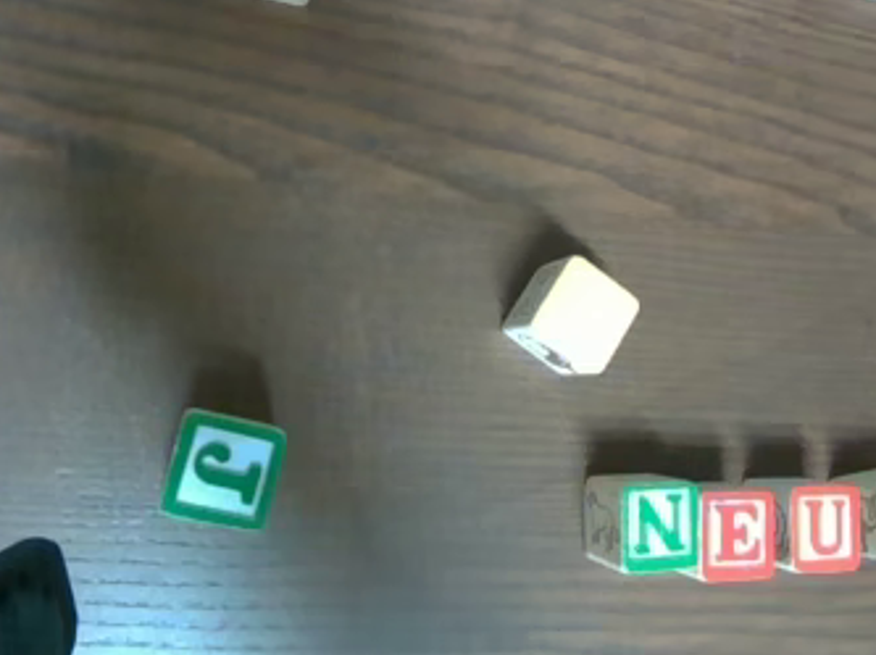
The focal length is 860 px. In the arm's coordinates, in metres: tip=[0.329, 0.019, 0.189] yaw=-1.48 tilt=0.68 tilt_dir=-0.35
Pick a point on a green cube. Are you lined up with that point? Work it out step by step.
Green cube: at (227, 456)
Spot straight below the gripper: (282, 472)
Error right in the picture ≈ -0.019 m
Error up in the picture ≈ 0.007 m
Picture right, in the arm's axes = (cos(yaw), sin(yaw)) = (cos(-1.48), sin(-1.48)) = (0.091, -0.996)
Picture up, in the arm's axes = (-sin(yaw), cos(yaw)) = (0.996, 0.091)
Move = error right × picture right + error up × picture up = -0.019 × (0.091, -0.996) + 0.007 × (0.996, 0.091) = (0.005, 0.020) m
New position = tip + move = (0.329, 0.019) + (0.005, 0.020) = (0.334, 0.039) m
Length of the move = √(0.005² + 0.020²) = 0.021 m
Lined up (within 0.02 m)? 0.021 ≥ 0.02, so no
